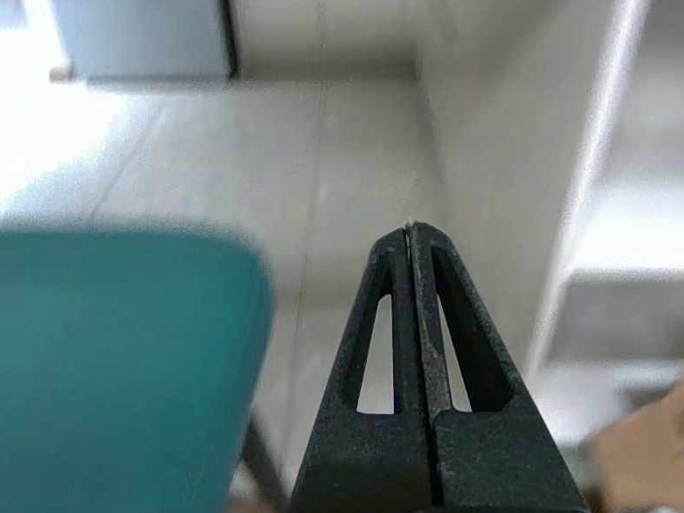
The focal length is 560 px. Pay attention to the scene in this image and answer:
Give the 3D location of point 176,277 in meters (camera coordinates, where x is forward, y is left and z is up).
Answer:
(0.373, 0.108, -0.014)

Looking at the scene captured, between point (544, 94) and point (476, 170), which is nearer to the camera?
point (544, 94)

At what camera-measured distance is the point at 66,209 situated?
1.556 m

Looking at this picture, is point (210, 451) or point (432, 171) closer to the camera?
point (210, 451)

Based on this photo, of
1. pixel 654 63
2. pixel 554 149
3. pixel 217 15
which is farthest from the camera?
pixel 217 15

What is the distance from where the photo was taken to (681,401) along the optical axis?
73.5 cm

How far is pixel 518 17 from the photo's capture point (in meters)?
0.710

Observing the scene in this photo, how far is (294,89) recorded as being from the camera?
2.114 meters

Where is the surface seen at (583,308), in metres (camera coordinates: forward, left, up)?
(1.028, -0.453, -0.096)

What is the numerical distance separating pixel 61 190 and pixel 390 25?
4.258 feet

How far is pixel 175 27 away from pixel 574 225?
193.1cm

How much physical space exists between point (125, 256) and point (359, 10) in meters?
1.962

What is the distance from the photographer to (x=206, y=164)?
5.640 ft

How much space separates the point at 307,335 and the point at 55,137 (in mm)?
1273

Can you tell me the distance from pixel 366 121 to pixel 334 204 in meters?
0.498

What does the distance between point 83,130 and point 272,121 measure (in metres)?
0.636

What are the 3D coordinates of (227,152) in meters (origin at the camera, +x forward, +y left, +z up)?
(1.772, 0.354, 0.324)

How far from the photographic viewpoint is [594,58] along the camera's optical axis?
0.475m

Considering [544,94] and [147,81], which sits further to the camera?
[147,81]

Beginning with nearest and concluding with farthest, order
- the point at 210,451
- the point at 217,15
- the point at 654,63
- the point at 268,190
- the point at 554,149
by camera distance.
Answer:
the point at 210,451 < the point at 554,149 < the point at 654,63 < the point at 268,190 < the point at 217,15

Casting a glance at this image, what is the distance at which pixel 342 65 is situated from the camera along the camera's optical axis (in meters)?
2.232

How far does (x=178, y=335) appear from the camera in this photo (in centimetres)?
33.9

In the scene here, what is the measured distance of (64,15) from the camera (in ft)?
6.836
